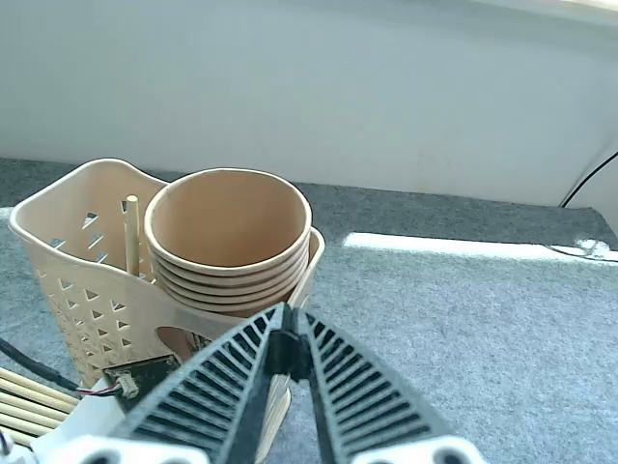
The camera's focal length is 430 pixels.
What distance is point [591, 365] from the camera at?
39.7 cm
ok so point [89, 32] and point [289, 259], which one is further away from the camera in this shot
Point [89, 32]
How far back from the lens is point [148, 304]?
20.0 cm
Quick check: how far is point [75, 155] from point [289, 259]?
44.7 cm
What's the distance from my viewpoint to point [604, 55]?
47.8 cm
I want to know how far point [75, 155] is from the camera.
51.9 cm
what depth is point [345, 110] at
50.4 cm
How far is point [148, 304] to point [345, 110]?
36.6 cm
